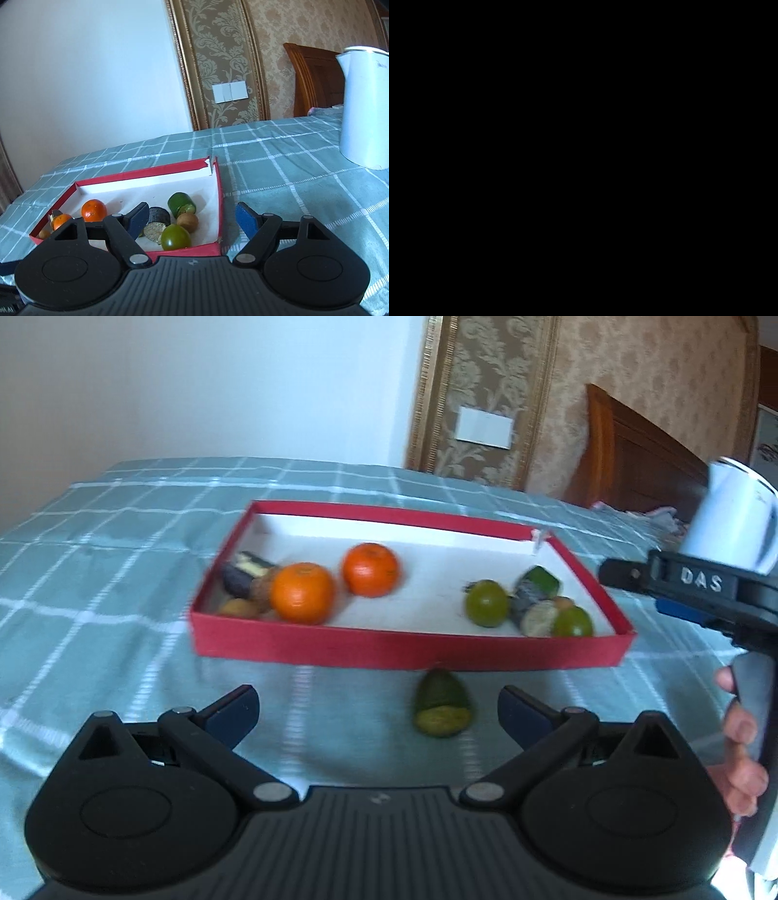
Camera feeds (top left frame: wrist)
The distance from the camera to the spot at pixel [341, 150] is 29.4 cm.
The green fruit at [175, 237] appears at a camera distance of 17.8 cm.
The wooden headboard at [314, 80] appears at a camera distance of 78.1 cm.
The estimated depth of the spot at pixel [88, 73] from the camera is 71.3 cm.
